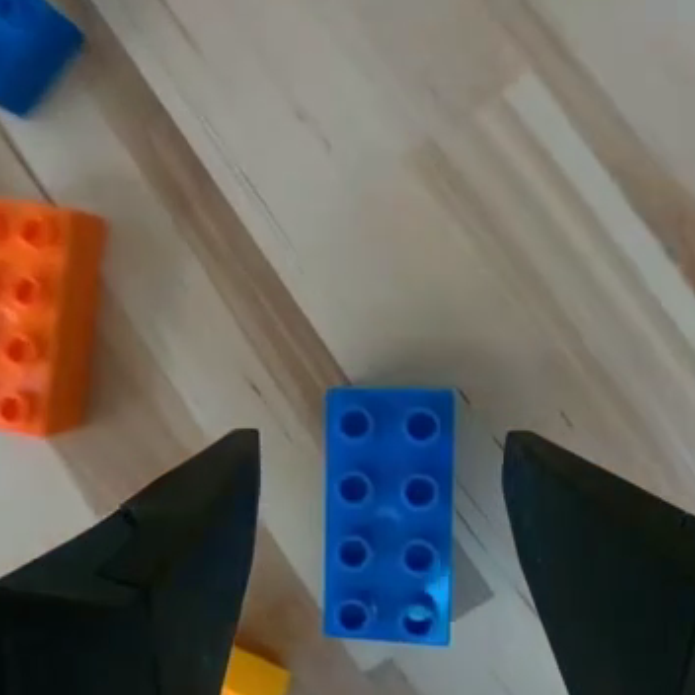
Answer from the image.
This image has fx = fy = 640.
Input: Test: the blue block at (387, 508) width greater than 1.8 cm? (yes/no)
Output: Yes.
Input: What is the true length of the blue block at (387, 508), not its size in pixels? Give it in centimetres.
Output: Around 6.1 cm.
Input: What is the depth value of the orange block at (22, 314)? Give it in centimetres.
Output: Around 16.9 cm.
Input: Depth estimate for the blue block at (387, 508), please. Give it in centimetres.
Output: Around 15.3 cm.
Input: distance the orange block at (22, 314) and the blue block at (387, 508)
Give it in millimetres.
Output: Around 108 mm.
